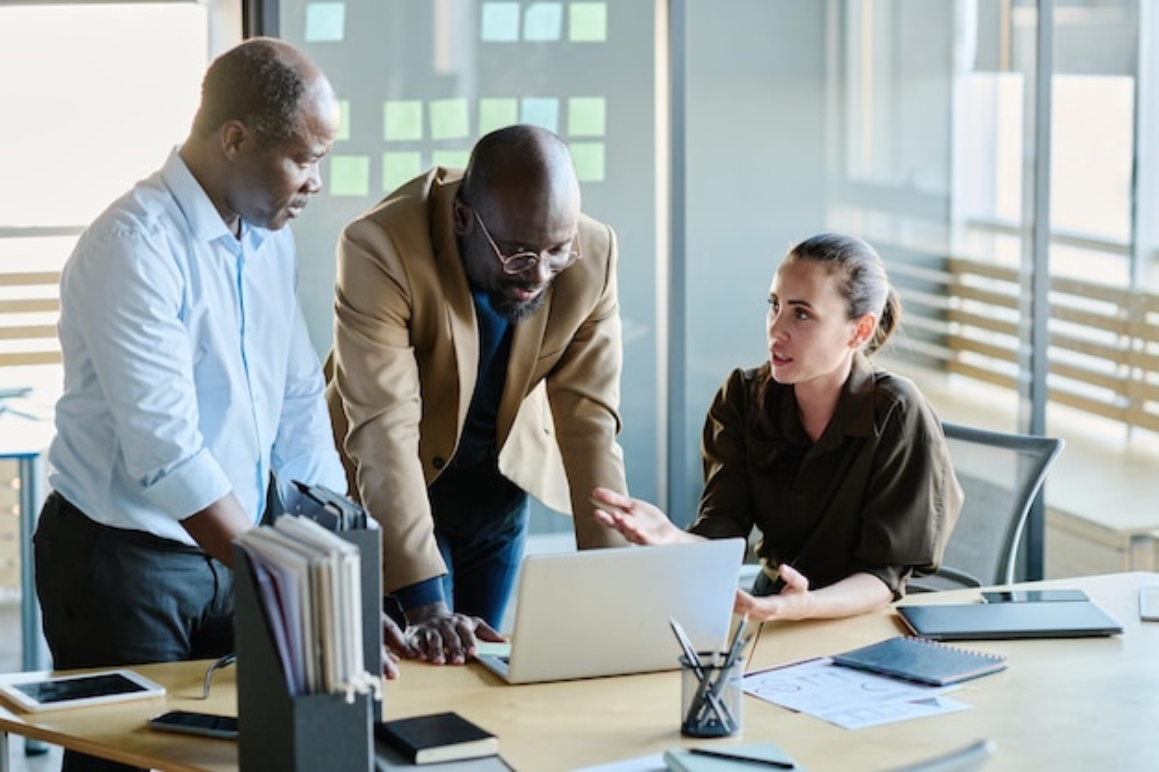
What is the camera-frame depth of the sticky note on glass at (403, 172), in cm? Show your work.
Edges: (387, 151), (387, 193)
Real size parallel to the image plane ≈ 11.4 cm
Size in the image = 193 - 151 = 42 px
Focal length ≈ 1770 px
Depth = focal length · real size / size in the image = 1770 · 11.4 / 42 = 480.4 cm
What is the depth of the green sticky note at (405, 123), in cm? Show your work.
Edges: (403, 100), (403, 141)
Real size parallel to the image plane ≈ 11.2 cm
Size in the image = 141 - 100 = 41 px
Depth = focal length · real size / size in the image = 1770 · 11.2 / 41 = 483.5 cm
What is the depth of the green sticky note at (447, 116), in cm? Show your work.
Edges: (450, 98), (449, 139)
Real size parallel to the image plane ≈ 11.3 cm
Size in the image = √((450 - 449)² + (139 - 98)²) = 41 px
Depth = focal length · real size / size in the image = 1770 · 11.3 / 41 = 487.8 cm
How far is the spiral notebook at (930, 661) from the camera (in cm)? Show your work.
Edges: (832, 658), (1006, 667)
Real size parallel to the image plane ≈ 26.3 cm
Size in the image = √((1006 - 832)² + (667 - 658)²) = 174 px
Depth = focal length · real size / size in the image = 1770 · 26.3 / 174 = 267.5 cm
